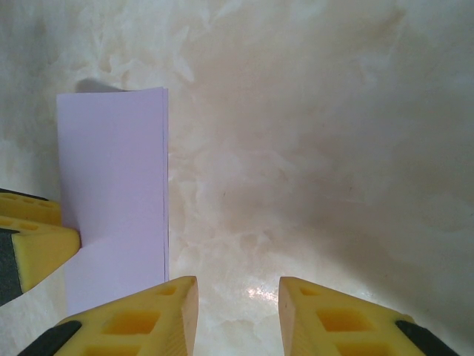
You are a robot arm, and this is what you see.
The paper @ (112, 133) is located 13.2 centimeters from the end effector's fingertips.
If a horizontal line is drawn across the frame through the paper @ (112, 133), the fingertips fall below it.
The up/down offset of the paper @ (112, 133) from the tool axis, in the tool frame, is 2.1 centimeters up.
